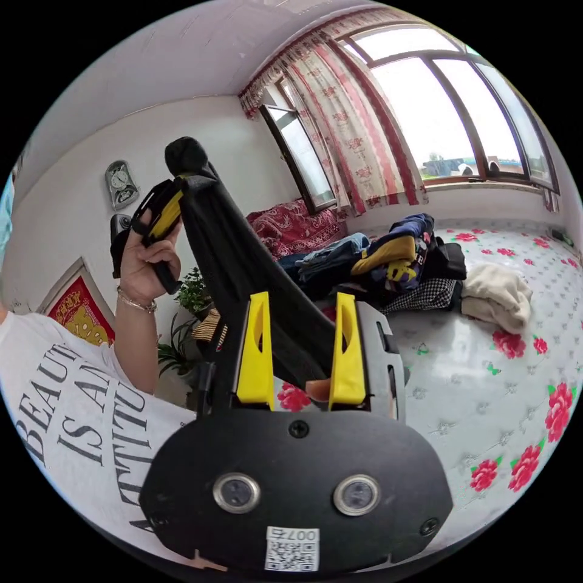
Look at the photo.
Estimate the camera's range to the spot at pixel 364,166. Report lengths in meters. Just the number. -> 1.201
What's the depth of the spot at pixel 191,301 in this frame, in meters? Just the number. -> 1.017
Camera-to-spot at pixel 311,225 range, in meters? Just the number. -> 1.559
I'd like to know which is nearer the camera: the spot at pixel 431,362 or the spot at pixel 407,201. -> spot at pixel 431,362
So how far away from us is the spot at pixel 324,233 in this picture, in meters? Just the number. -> 1.613
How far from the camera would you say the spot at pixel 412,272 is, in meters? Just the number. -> 0.381
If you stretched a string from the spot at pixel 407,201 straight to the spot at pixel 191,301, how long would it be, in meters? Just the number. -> 1.850
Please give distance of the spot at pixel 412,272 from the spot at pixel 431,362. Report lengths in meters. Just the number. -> 0.249
